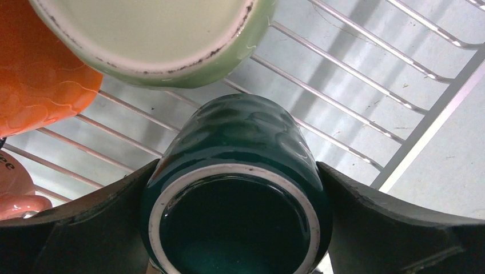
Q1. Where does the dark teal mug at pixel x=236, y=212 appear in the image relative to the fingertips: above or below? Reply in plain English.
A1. In the image, the dark teal mug at pixel x=236, y=212 is below the fingertips.

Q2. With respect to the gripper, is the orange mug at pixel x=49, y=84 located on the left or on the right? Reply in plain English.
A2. With respect to the fingers, the orange mug at pixel x=49, y=84 is located on the left.

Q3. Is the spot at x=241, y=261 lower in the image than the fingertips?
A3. Yes.

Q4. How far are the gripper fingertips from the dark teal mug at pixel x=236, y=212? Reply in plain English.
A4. From the fingertips, the distance to the dark teal mug at pixel x=236, y=212 comes to 0.05 meters.

